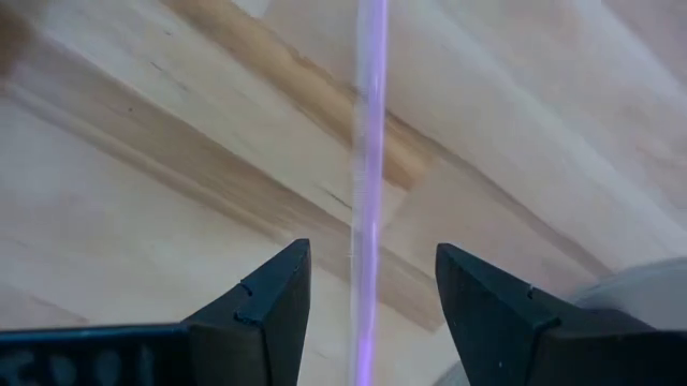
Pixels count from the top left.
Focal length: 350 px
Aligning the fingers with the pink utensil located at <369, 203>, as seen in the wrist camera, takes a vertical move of 0.005m up.
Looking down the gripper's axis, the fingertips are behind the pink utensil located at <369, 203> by 0.034m.
